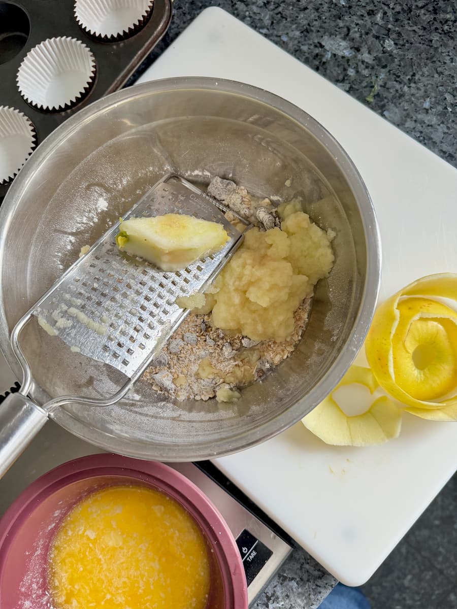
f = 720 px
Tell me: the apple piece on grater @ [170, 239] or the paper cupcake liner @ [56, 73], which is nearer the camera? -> the apple piece on grater
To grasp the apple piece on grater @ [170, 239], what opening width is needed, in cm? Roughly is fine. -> 4 centimeters
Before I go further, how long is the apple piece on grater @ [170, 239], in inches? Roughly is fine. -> 3 inches
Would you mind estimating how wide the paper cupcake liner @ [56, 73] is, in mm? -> 62 millimeters
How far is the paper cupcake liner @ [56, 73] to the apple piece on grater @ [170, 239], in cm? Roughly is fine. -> 19 centimeters
